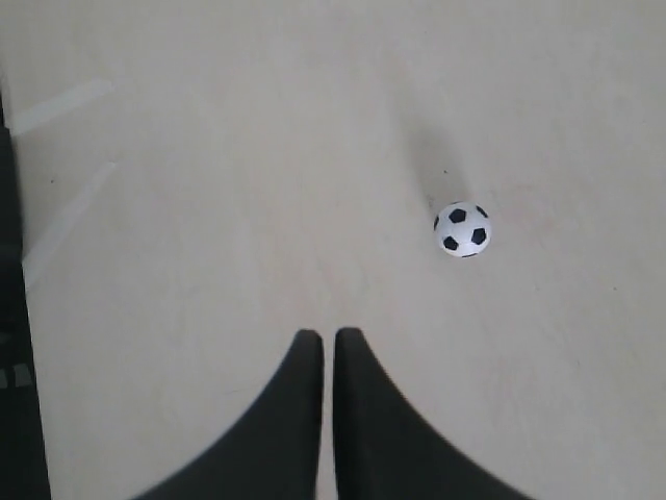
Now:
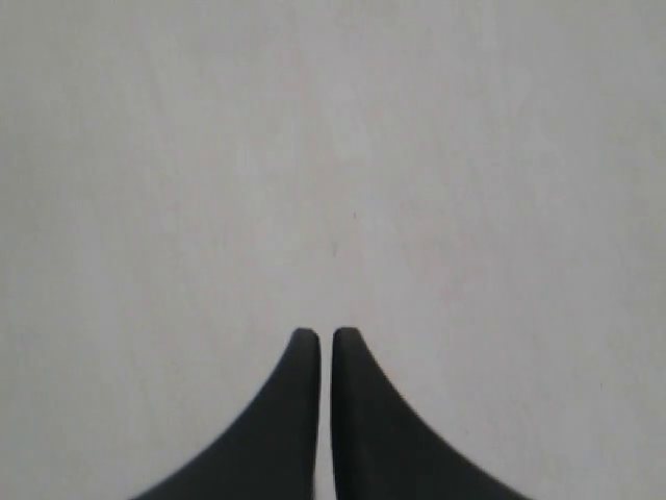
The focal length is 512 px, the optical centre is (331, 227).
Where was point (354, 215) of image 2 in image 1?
[440, 175]
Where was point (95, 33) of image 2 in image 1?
[234, 71]
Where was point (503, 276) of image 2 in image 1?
[586, 213]
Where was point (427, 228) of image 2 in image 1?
[507, 179]
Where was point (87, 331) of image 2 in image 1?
[231, 284]
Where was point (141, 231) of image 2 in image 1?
[269, 205]
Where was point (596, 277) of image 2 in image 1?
out of view
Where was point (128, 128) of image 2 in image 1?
[258, 132]
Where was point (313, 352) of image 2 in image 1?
on the gripper
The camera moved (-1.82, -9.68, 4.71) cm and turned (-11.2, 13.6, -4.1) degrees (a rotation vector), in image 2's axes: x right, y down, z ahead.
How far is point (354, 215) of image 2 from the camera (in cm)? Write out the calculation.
Same point in image 1: (440, 175)
Lens distortion: small
With the camera's turn undone = (440, 175) rotated by (11.2, -13.6, 4.1) degrees = (325, 76)
Parallax in y = 76 - 215 = -139 px
Pixels from centre = 76 - 227 = -151 px
Depth = (focal length * move down - pixels from centre * move ahead) / parallax = (512 * (-9.68) - (-151) * 4.71) / (-139) = (-4956.16 - (-711.21)) / (-139) = -4244.95 / (-139) = 30.5 cm
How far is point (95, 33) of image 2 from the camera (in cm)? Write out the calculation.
Same point in image 1: (234, 71)
Lens distortion: small
With the camera's turn undone = (234, 71) rotated by (11.2, -13.6, 4.1) degrees = (101, -78)
Parallax in y = -78 - 33 = -111 px
Pixels from centre = -78 - 227 = -305 px
Depth = (focal length * move down - pixels from centre * move ahead) / parallax = (512 * (-9.68) - (-305) * 4.71) / (-111) = (-4956.16 - (-1436.55)) / (-111) = -3519.61 / (-111) = 31.7 cm
